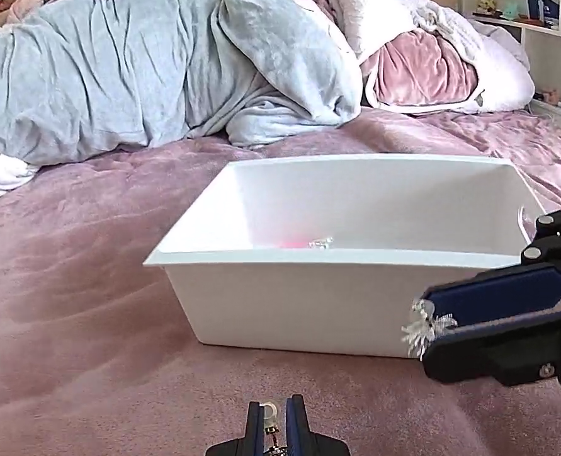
**Verify: the grey duvet at (150,68) has smaller depth from the camera than the box at (327,295).
[A] No
[B] Yes**
A

**Verify: the brooch at (421,325) has smaller depth from the camera than the spot at pixel (351,401).
[A] Yes
[B] No**
A

**Verify: the small gold earring at (274,450) has smaller depth from the camera than the pink bedspread at (12,383).
[A] No
[B] Yes**
B

**Verify: the spot at pixel (439,161) has smaller depth from the camera than the spot at pixel (493,449).
[A] No
[B] Yes**
A

**Verify: the spot at pixel (338,279) has smaller depth from the camera than the spot at pixel (17,327).
[A] Yes
[B] No**
A

**Verify: the spot at pixel (28,161) has smaller depth from the camera than the spot at pixel (403,246).
[A] Yes
[B] No**
B

